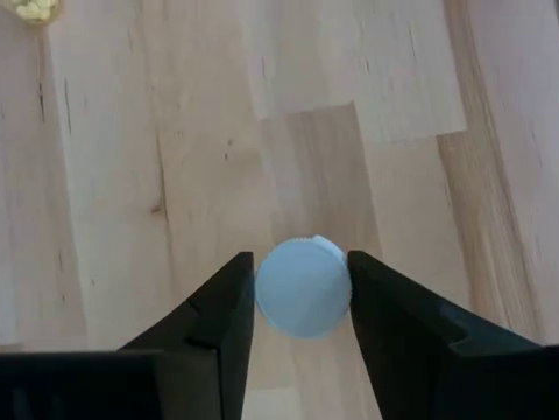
The depth of the spot at pixel (150, 75) is 16.7 cm.
A string stretched from the small bottle at (302, 287) to the tabletop at (138, 175) would measure 10.3 cm.
The estimated depth of the small bottle at (302, 287) from the camera is 9.8 cm.
The camera sees the tabletop at (138, 175) at a depth of 16.6 cm.
Between the spot at pixel (554, 142) and the spot at pixel (296, 299), the object deeper in the scene is the spot at pixel (554, 142).
Measured from the camera, the spot at pixel (415, 62) is 15.7 cm away.
The spot at pixel (467, 286) sits 15.1 cm from the camera.
